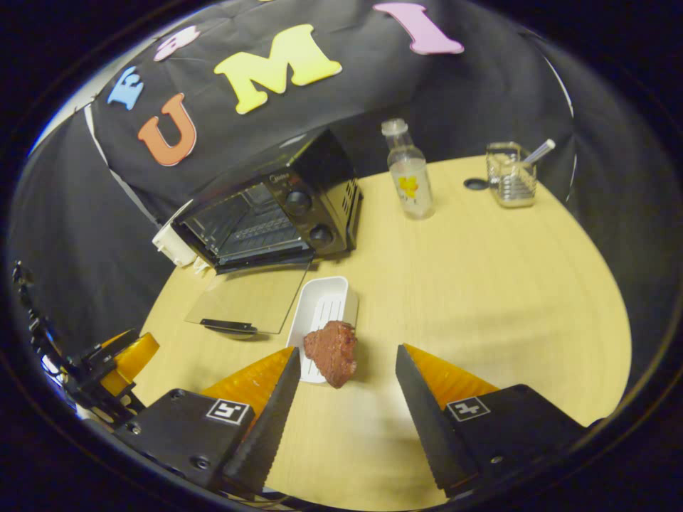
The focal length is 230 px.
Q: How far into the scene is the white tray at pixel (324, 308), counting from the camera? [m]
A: 0.307 meters
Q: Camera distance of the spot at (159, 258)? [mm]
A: 720 millimeters
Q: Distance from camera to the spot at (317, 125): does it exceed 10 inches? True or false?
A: true
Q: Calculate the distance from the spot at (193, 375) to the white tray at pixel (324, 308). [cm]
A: 34.6 centimeters
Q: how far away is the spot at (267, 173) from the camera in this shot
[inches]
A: 10.7 inches
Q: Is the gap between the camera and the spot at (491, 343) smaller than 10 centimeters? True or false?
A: false
